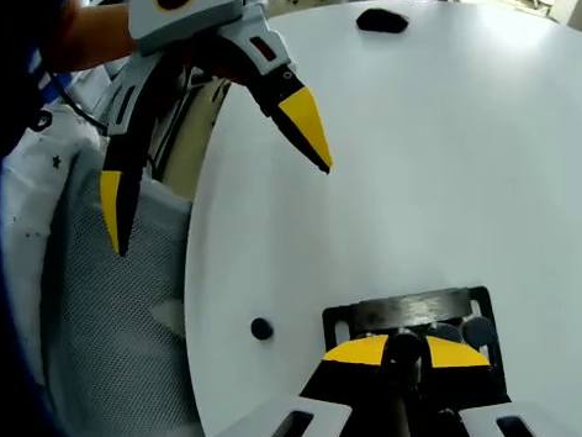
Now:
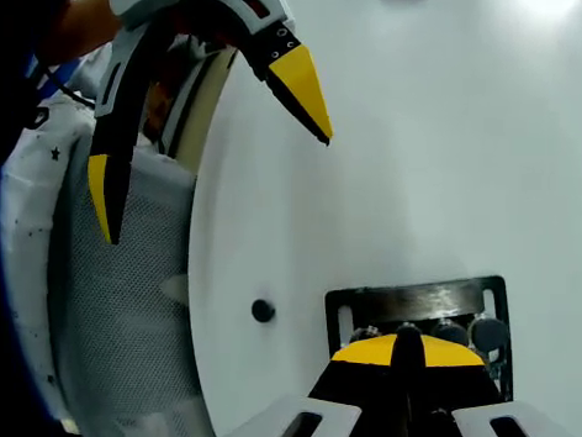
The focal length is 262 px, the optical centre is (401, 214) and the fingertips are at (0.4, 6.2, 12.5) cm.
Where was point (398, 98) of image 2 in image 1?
[384, 129]
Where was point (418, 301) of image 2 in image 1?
[411, 309]
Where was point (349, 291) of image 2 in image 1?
[345, 308]
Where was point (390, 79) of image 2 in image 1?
[375, 112]
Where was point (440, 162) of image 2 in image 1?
[423, 185]
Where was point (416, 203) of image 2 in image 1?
[402, 223]
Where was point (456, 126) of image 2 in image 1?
[437, 152]
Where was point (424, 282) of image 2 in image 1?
[415, 292]
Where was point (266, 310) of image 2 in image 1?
[266, 328]
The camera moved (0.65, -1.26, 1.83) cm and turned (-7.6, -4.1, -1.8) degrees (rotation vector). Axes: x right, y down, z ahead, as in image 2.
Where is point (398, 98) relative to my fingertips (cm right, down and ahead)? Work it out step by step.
In image 1: (384, 129)
Lens distortion: small
Without the rotation = (384, 129) rotated by (7.6, 4.1, 1.8) degrees = (406, 89)
Disparity in y = 89 - 98 = -9 px, too small to triangulate
Depth by eye ≈ 24.5 cm
Right of the camera ≈ -0.2 cm
Down from the camera ≈ -11.7 cm
Offset = (right, down, depth) - fingertips = (-0.2, -11.7, 24.5) - (0.4, 6.2, 12.5) = (-0.6, -17.9, 12.0) cm
Would the fingertips close on that exact spot? no
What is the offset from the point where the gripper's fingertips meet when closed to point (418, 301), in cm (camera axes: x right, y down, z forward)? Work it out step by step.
In image 1: (411, 309)
Lens distortion: small
Without the rotation = (411, 309) rotated by (7.6, 4.1, 1.8) degrees = (427, 272)
Disparity in y = 272 - 301 = -29 px
Pixels from centre = 272 - 214 = 58 px
Depth = (focal length × move down - pixels from centre × move ahead) / disparity = (262 × (-1.26) - 58 × 1.83) / (-29) = (-330.12 - 106.14) / (-29) = -436.26 / (-29) = 15.0 cm
Right of the camera ≈ 1.0 cm
Down from the camera ≈ 5.2 cm
Offset = (right, down, depth) - fingertips = (1.0, 5.2, 15.0) - (0.4, 6.2, 12.5) = (0.6, -1.0, 2.5) cm
Would the fingertips close on that exact spot? no
